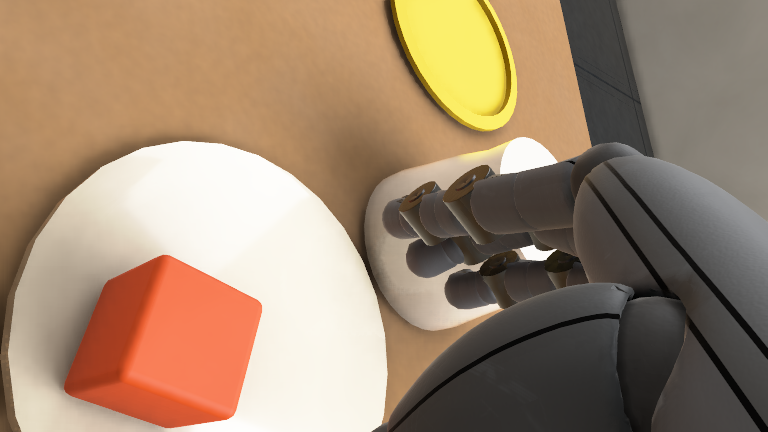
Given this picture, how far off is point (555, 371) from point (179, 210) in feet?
0.586

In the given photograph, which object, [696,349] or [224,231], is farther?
[224,231]

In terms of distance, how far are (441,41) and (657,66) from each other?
2.711 meters

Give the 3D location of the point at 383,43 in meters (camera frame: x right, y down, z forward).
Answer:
(0.000, -0.093, 0.363)

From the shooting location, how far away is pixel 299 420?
0.242 metres

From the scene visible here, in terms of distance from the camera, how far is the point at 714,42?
2673 mm

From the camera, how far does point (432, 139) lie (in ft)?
1.219

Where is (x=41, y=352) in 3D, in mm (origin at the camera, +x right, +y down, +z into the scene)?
(-95, 38, 187)

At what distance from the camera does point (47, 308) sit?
191mm

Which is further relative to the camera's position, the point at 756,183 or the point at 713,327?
the point at 756,183

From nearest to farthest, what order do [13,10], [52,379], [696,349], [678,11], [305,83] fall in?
1. [696,349]
2. [52,379]
3. [13,10]
4. [305,83]
5. [678,11]

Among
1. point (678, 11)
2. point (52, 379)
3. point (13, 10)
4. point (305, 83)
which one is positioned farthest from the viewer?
point (678, 11)

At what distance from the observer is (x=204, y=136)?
10.21 inches

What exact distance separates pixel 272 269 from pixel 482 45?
0.251 meters

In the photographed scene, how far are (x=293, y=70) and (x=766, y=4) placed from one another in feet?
9.182

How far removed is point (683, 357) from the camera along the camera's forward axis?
71 millimetres

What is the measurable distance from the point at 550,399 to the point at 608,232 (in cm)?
3.0

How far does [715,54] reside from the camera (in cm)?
266.4

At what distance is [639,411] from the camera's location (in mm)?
75

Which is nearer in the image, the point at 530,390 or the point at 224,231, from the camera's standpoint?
the point at 530,390

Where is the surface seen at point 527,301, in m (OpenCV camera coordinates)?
(0.018, 0.011, 0.087)

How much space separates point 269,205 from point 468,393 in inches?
7.40

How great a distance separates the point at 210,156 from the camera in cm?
24.8
